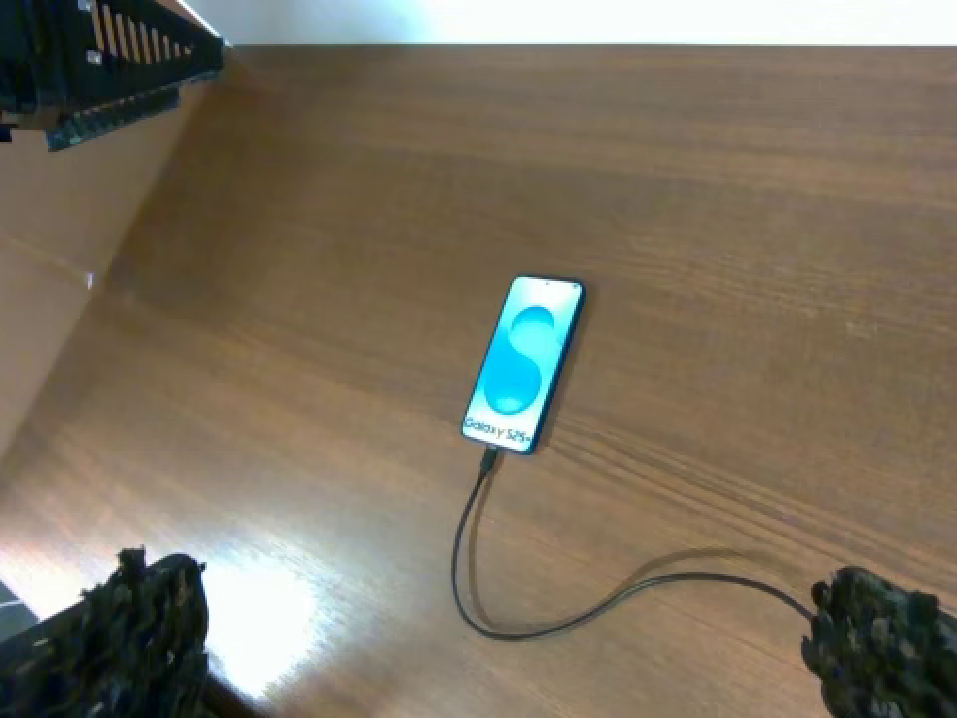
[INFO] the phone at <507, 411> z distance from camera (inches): 22.1
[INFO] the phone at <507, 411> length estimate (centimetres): 15.8
